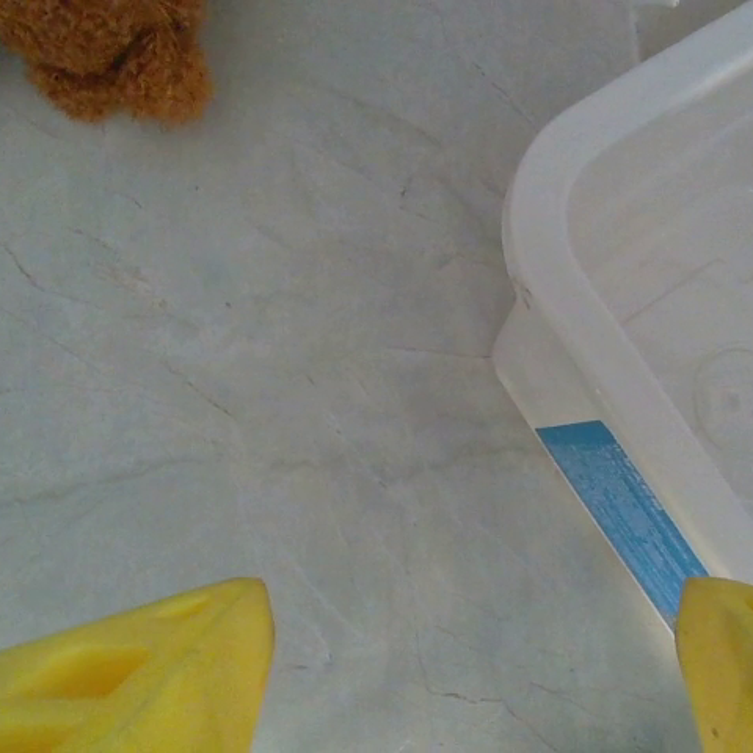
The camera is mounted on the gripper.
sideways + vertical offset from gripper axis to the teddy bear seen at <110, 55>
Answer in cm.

14.9 cm to the left, 8.2 cm up.

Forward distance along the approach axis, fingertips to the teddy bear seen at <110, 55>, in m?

About 0.219 m.

